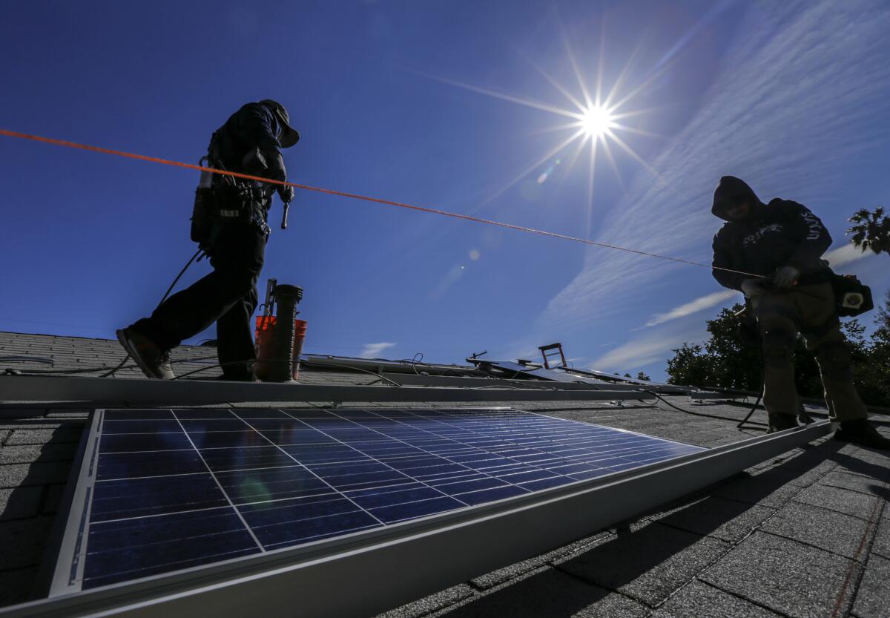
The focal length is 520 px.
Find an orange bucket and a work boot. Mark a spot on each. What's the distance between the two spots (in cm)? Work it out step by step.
Orange bucket: pixel (270, 345), depth ≈ 365.6 cm
Work boot: pixel (146, 354), depth ≈ 233.1 cm
Offset across the image ≈ 11.9 cm
Depth offset = 365.6 - 233.1 = 132.5 cm
Distance = √(offset across the image² + depth offset²) = √(11.9² + 132.5²) = 133.0 cm
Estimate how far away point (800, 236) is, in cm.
340.4
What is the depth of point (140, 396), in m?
2.015
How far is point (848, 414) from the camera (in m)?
3.197
